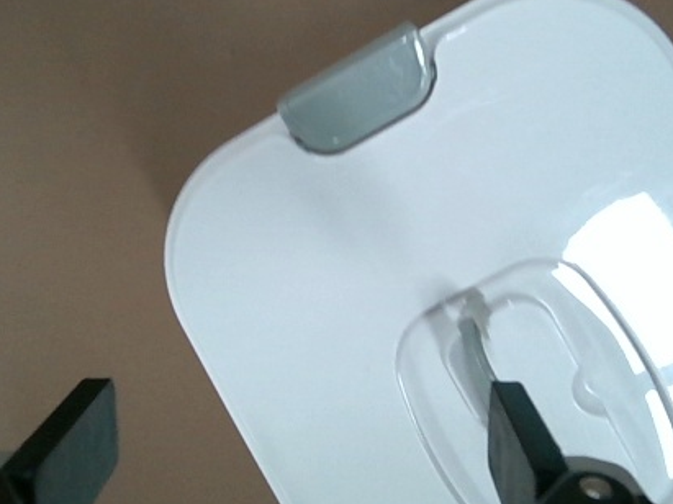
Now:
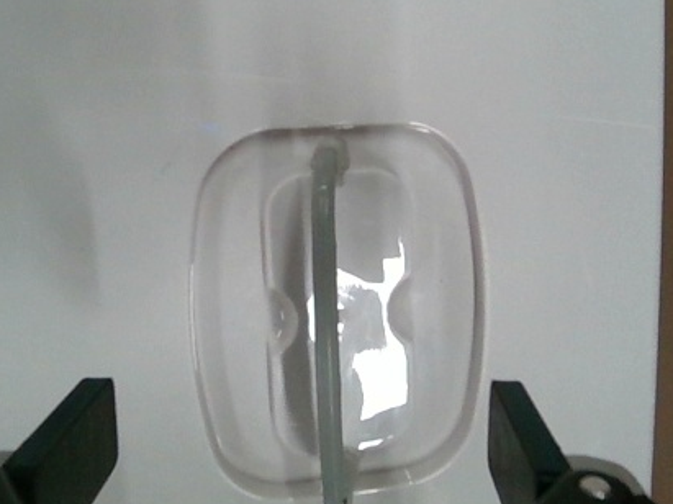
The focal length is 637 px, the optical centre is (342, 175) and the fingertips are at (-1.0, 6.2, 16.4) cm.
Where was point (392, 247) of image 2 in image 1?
[556, 350]
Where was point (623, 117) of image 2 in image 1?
out of view
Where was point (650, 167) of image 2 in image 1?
out of view
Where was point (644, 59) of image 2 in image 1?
out of view
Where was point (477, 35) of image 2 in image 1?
[537, 173]
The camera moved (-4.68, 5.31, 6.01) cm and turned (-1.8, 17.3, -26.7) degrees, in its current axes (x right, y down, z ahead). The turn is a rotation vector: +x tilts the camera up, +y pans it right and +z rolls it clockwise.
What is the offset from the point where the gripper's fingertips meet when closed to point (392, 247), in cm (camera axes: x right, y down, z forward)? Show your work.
Match in image 1: (556, 350)
Lens distortion: small
Without the rotation = (556, 350) rotated by (1.8, -17.3, 26.7) degrees = (271, 355)
Disparity in x = 271 − 392 = -121 px
Pixels from centre = 271 − 342 = -71 px
Depth = (focal length × move right − pixels from centre × move ahead) / disparity = (637 × (-4.68) − (-71) × 6.01) / (-121) = (-2981.16 − (-426.71)) / (-121) = -2554.45 / (-121) = 21.1 cm
Right of the camera = (x − centre x) × depth / focal length = (392 − 342) × 21.1 / 637 = 1.7 cm
Down from the camera = (y − centre y) × depth / focal length = (247 − 175) × 21.1 / 637 = 2.4 cm
From the fingertips = (right, down, depth) − fingertips = (1.7, 2.4, 21.1) − (-1.0, 6.2, 16.4) = (2.7, -3.8, 4.7) cm
Between the fingers? no
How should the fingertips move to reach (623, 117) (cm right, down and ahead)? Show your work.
Match in image 1: out of view, so can't triangulate
Estimated depth ≈ 21.5 cm
Right of the camera = (x − centre x) × depth / focal length = (623 − 342) × 21.5 / 637 = 9.5 cm
Down from the camera = (y − centre y) × depth / focal length = (117 − 175) × 21.5 / 637 = -2.0 cm
From the fingertips = (right, down, depth) − fingertips = (9.5, -2.0, 21.5) − (-1.0, 6.2, 16.4) = (10.5, -8.2, 5.1) cm
Between the fingers? no
